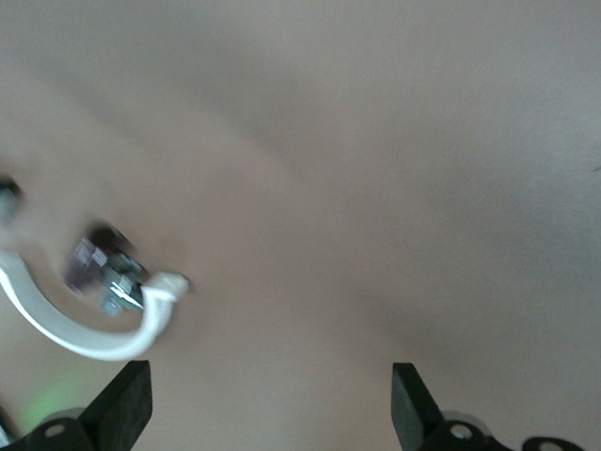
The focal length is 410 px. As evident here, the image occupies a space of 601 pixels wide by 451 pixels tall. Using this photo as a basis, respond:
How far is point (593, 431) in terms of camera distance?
323 millimetres

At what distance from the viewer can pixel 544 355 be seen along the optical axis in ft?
0.996

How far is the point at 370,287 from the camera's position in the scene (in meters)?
0.312

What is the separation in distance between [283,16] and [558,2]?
0.483ft

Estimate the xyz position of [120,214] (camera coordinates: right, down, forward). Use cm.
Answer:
(-14.8, -0.9, 33.4)

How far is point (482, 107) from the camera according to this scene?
24.2 cm

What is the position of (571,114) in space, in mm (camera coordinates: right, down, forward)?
(154, -63, 233)

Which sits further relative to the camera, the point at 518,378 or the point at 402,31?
the point at 518,378

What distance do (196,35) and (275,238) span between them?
0.148m

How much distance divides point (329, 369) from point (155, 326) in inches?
6.14

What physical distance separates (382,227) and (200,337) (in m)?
0.201

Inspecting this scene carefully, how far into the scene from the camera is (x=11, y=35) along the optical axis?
288 millimetres

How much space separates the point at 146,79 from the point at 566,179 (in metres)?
0.279

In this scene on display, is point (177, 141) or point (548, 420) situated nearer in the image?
point (177, 141)

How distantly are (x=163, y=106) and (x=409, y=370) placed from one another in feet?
0.782

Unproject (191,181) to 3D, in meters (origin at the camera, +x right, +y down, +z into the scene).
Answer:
(-0.081, -0.033, 0.306)

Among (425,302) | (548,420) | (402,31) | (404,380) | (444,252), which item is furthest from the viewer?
(548,420)

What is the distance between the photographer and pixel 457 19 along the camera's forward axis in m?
0.226

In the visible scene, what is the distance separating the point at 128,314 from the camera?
1.254 feet

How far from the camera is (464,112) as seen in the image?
24.5 cm

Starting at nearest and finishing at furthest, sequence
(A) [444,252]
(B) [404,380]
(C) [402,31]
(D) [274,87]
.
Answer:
(B) [404,380] → (C) [402,31] → (D) [274,87] → (A) [444,252]

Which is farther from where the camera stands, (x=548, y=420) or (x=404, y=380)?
(x=548, y=420)

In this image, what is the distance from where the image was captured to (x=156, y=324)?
354 mm
